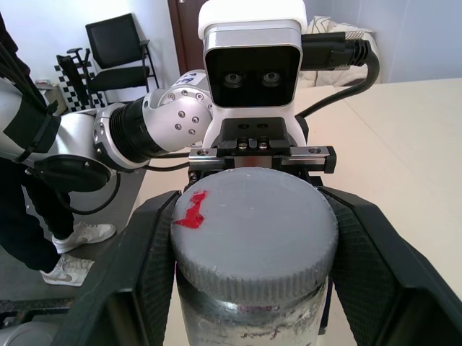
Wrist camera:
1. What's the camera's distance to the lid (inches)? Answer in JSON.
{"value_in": 2.9}
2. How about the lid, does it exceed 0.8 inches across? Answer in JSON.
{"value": true}
